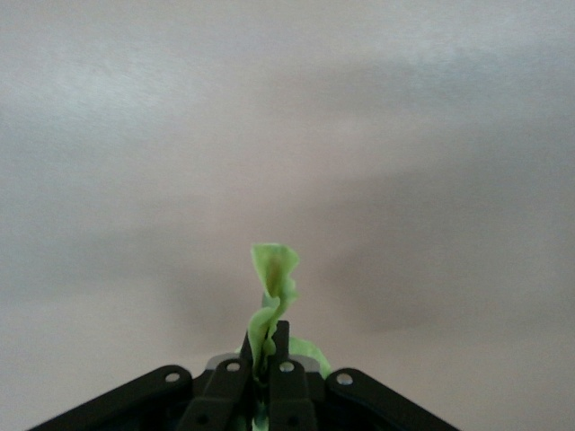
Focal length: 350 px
The camera is separated from the spot at (414, 347) by 32.1 cm.
Between the spot at (221, 204) and the leaf located at (271, 301), the nearer to the camera turns out to be the leaf located at (271, 301).
As the crow flies, the leaf located at (271, 301) to the spot at (414, 347) is 23.4 cm.
